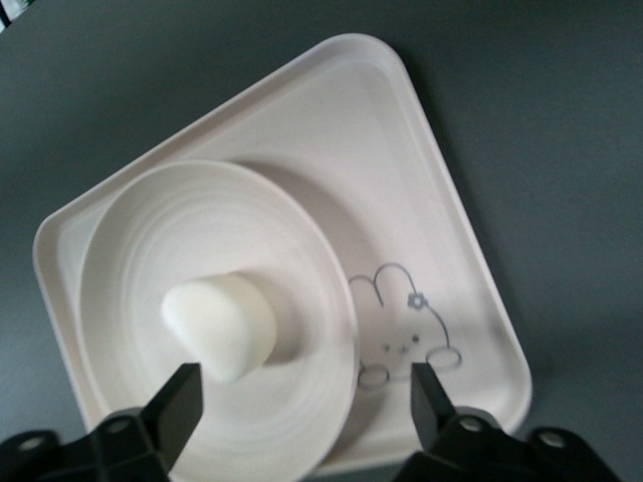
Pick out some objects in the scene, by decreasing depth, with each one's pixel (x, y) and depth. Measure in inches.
1. white round plate: [176, 223]; 9.9 in
2. white egg: [224, 321]; 8.6 in
3. white rectangular tray: [343, 128]; 8.5 in

